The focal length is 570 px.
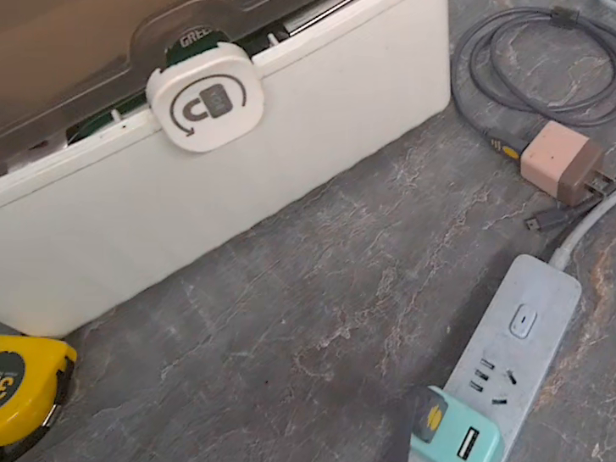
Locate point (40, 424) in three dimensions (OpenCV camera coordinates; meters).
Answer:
(-0.140, 0.099, 0.380)

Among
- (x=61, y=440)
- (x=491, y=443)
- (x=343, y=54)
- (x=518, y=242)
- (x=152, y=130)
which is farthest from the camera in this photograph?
(x=61, y=440)

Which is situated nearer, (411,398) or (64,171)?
(64,171)

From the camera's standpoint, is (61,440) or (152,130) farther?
(61,440)

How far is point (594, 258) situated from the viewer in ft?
1.11

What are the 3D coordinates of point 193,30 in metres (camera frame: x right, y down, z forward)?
(-0.050, -0.089, 0.283)

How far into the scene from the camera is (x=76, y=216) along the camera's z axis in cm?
33.3

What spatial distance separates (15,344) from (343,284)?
0.623 ft

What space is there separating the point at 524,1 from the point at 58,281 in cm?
40.2

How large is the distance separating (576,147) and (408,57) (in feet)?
0.41

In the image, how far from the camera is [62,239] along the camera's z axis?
1.123ft

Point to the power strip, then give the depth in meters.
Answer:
(520,358), 0.297 meters

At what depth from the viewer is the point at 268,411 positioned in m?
0.36

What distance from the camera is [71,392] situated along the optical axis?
1.308 ft

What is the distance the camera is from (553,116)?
0.39m

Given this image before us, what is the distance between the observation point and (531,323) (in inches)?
11.91

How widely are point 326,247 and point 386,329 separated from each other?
0.234 feet

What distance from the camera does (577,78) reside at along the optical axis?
16.18 inches
